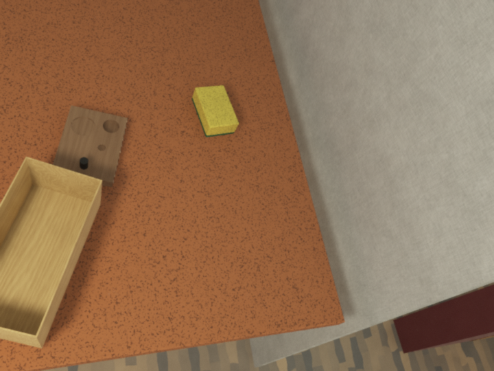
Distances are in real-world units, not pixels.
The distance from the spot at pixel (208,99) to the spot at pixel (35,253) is 44.7 centimeters.
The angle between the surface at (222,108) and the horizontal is 0°.
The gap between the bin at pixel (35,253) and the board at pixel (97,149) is 2.5 centimeters.
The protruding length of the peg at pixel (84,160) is 2.0 centimeters.
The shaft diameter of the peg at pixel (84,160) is 1.4 centimeters.
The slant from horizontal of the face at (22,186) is 90°.
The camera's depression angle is 56°.
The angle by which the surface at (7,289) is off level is 0°.
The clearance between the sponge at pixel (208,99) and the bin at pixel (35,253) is 26.3 centimeters.
